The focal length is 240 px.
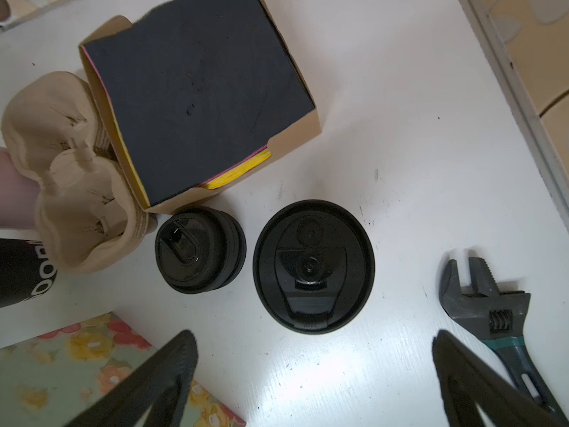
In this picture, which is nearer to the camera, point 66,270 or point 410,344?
point 410,344

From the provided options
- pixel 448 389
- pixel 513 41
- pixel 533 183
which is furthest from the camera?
pixel 513 41

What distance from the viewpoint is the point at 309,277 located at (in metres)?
0.16

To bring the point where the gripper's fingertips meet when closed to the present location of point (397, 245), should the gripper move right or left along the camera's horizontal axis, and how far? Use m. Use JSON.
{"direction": "right", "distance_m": 0.119}

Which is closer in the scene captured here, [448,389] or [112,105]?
[448,389]

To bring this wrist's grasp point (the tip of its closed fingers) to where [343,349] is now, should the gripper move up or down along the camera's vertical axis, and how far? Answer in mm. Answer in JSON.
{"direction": "down", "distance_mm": 93}

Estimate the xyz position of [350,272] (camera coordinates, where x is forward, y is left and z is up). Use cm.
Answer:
(15.5, -4.5, -3.6)

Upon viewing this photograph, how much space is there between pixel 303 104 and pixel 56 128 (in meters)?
0.32

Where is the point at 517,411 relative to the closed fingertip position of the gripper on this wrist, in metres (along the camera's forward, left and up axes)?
(-0.040, -0.047, 0.002)

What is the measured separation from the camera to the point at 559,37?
0.743 feet

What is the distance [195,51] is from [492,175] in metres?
0.36

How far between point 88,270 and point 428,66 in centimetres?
44.4

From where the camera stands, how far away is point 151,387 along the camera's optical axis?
79mm

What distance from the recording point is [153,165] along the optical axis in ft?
0.91

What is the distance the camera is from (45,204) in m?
0.29

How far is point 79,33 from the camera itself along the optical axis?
0.39 meters

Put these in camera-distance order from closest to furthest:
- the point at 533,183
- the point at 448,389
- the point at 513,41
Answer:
1. the point at 448,389
2. the point at 533,183
3. the point at 513,41

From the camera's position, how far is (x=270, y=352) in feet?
0.92

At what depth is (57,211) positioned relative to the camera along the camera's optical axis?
29.7cm

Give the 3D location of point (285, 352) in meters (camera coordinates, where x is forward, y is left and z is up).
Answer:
(0.278, -0.004, -0.148)

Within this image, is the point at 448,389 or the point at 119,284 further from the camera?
the point at 119,284

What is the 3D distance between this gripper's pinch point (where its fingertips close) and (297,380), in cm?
21.7

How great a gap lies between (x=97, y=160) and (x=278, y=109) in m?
0.20

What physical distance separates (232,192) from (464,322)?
294mm

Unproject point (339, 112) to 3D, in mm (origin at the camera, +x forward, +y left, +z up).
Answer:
(292, -71, 119)

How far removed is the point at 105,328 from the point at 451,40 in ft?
1.72

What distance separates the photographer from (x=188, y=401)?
0.880 feet
